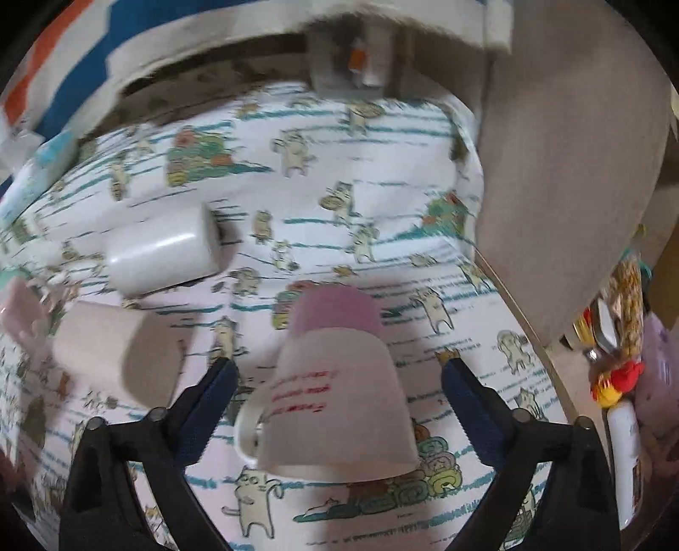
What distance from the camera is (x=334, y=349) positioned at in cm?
12.2

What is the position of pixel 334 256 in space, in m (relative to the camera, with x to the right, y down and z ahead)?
(-0.007, -0.035, 0.308)

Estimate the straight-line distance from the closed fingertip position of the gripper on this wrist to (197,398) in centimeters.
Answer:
7.4

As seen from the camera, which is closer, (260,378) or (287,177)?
(260,378)

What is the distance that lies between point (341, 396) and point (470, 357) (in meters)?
0.144

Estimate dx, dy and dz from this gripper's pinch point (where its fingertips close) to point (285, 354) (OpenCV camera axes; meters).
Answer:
(-0.030, 0.000, 0.005)

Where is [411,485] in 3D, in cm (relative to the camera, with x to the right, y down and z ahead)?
(4.6, 12.8, 12.6)

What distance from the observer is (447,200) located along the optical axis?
0.308 m

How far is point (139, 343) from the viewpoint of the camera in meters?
0.129

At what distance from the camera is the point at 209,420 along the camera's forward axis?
79 millimetres

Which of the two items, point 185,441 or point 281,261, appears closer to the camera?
point 185,441

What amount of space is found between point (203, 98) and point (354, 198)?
25.3 centimetres

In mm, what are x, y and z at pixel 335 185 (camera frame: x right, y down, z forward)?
(-4, -109, 269)

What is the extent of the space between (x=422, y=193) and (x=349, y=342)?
9.29 inches

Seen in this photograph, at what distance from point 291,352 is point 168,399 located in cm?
12.2

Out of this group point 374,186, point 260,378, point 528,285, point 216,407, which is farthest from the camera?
point 374,186

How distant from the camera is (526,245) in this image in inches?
8.16

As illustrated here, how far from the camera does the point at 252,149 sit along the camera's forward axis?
21.8cm

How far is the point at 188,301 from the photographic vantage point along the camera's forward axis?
0.231 meters

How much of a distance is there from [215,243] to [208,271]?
3.4 centimetres

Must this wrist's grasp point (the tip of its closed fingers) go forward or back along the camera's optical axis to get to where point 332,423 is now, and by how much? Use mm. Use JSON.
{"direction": "back", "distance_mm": 43}

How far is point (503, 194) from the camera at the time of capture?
22.4 cm

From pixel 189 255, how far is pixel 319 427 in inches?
7.69

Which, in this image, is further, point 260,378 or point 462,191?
point 462,191

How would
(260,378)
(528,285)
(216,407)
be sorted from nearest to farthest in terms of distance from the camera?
(216,407) → (260,378) → (528,285)

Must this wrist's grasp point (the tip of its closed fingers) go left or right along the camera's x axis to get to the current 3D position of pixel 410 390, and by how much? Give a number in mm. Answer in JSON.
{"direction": "right", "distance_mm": 51}

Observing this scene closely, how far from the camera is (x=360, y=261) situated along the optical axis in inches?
12.23
